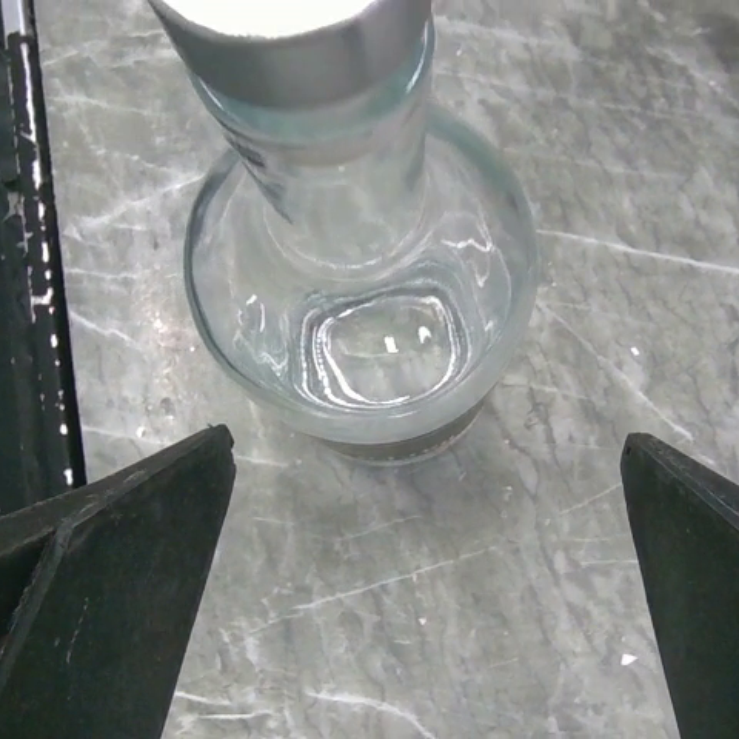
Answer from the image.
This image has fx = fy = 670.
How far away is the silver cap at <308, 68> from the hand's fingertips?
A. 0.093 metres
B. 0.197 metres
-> A. 0.093 metres
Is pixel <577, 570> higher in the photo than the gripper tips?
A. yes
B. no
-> B. no
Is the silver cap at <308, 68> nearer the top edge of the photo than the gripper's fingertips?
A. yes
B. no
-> A. yes
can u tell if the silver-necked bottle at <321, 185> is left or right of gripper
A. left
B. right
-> A. left
